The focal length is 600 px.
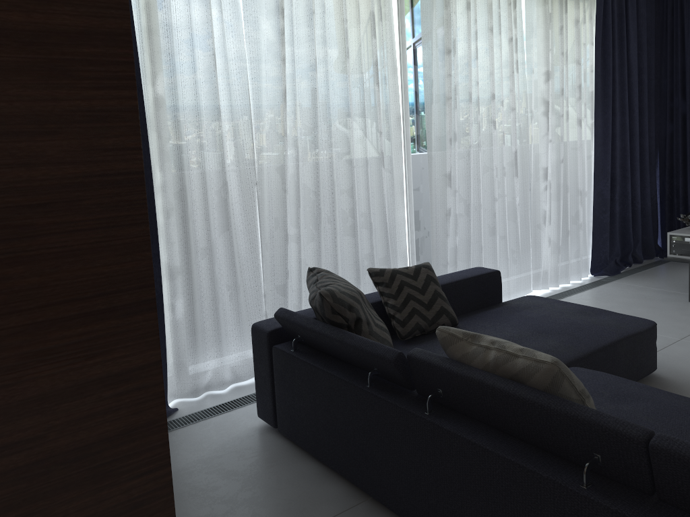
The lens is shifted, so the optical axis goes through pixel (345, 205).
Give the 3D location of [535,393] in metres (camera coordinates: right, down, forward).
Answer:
(0.53, 0.52, 1.64)

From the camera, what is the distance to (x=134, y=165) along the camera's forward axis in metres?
1.26

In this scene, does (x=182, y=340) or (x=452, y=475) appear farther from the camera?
(x=182, y=340)

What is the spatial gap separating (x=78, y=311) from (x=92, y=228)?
170 millimetres

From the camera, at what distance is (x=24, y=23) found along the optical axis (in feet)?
3.69

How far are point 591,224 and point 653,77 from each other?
1654mm

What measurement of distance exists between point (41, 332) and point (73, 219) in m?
0.23

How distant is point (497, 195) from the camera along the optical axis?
4.45 m

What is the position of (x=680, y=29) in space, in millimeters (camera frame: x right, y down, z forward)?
(3175, -1667, 5626)

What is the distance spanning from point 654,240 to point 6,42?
6.17m

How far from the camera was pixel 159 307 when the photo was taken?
118 inches

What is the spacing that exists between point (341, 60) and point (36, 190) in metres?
2.67

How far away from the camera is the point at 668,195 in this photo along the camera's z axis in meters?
5.89

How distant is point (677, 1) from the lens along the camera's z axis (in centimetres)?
564

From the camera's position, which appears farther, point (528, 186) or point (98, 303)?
point (528, 186)

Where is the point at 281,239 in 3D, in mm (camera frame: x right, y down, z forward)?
(-367, 200, 3434)

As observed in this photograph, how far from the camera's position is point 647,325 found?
310 centimetres

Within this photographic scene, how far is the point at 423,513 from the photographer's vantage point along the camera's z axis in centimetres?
194

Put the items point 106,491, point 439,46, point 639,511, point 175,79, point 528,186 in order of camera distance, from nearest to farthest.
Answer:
point 106,491 → point 639,511 → point 175,79 → point 439,46 → point 528,186

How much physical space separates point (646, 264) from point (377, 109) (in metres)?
3.49

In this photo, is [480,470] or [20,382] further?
[480,470]

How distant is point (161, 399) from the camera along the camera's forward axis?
51.9 inches

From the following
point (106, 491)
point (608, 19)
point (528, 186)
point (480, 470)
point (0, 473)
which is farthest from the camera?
point (608, 19)
